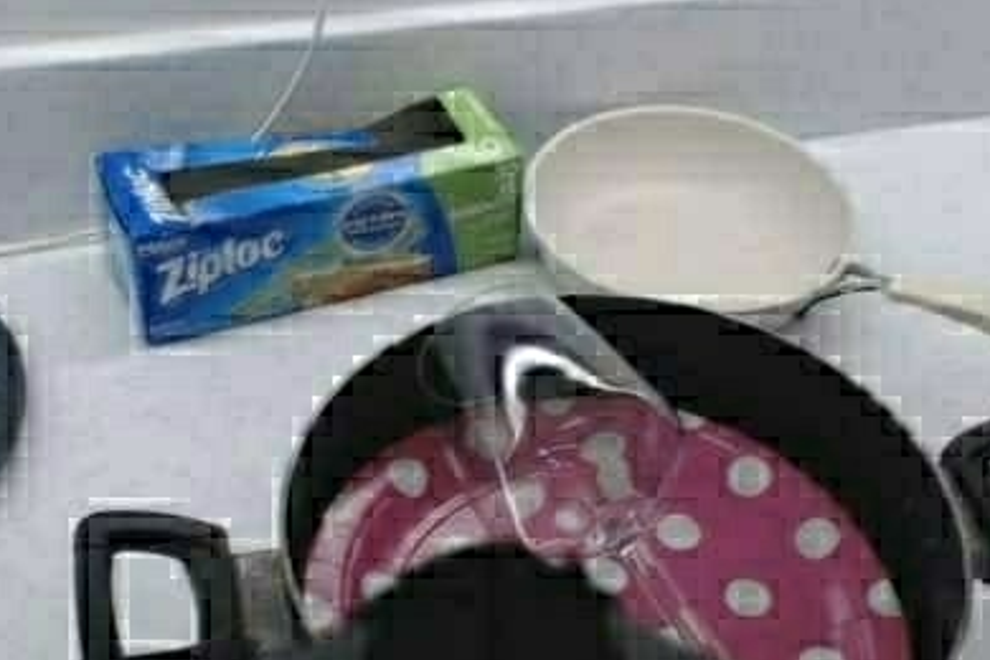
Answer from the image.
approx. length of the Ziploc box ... 18.1 centimeters
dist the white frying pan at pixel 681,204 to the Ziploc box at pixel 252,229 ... 22.2 centimeters
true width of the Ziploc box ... 7.5 centimeters
